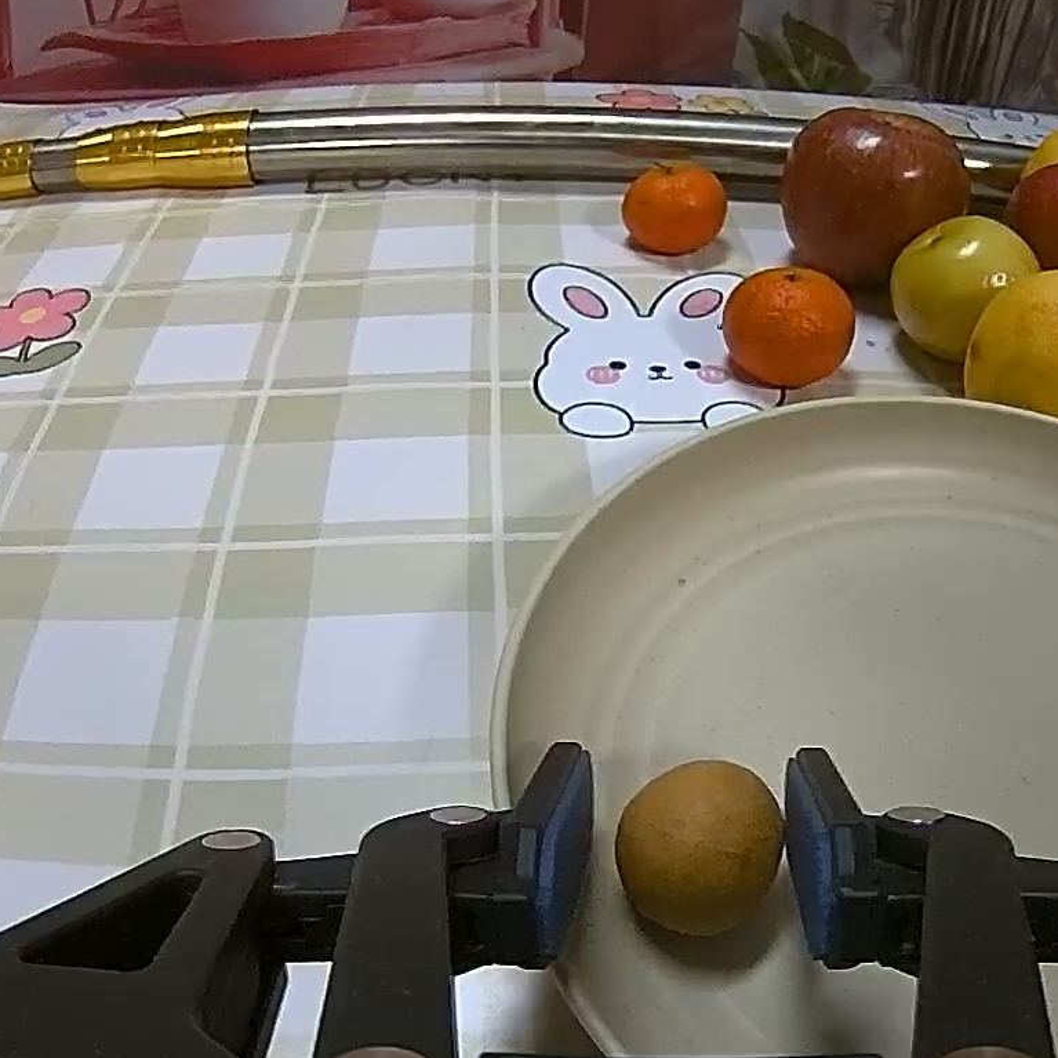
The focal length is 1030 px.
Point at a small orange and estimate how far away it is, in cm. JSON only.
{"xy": [788, 319], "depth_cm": 28.1}
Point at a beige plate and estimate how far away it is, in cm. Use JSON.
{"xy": [919, 586], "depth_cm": 23.0}
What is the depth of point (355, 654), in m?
0.21
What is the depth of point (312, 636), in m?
0.21
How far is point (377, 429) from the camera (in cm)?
26.4
